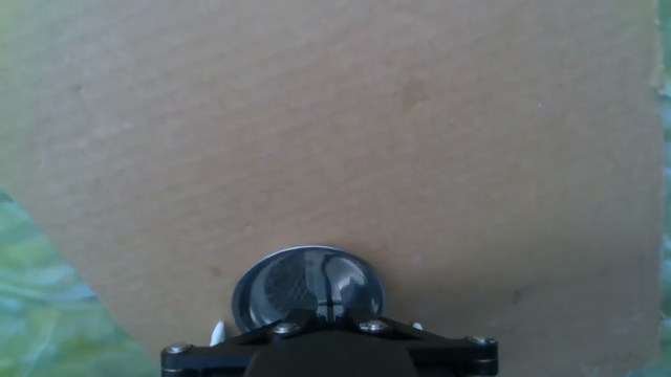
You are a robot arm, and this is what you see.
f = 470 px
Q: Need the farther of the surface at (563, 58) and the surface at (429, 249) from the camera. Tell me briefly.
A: The surface at (429, 249) is further away.
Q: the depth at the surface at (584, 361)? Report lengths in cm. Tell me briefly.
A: It's roughly 30.3 centimetres from the lens.
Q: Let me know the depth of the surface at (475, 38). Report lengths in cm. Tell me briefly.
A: Close to 19.0 centimetres.
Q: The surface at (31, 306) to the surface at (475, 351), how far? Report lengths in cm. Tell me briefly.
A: They're about 24.3 centimetres apart.
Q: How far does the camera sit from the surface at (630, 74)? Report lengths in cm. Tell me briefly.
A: Roughly 20.4 centimetres.
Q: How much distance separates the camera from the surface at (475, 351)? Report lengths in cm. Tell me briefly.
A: It's roughly 11.8 centimetres from the lens.
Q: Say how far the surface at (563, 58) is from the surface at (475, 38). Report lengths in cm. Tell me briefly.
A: approx 4.0 centimetres
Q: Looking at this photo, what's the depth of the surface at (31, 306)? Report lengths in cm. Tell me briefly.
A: I'd say 25.6 centimetres.
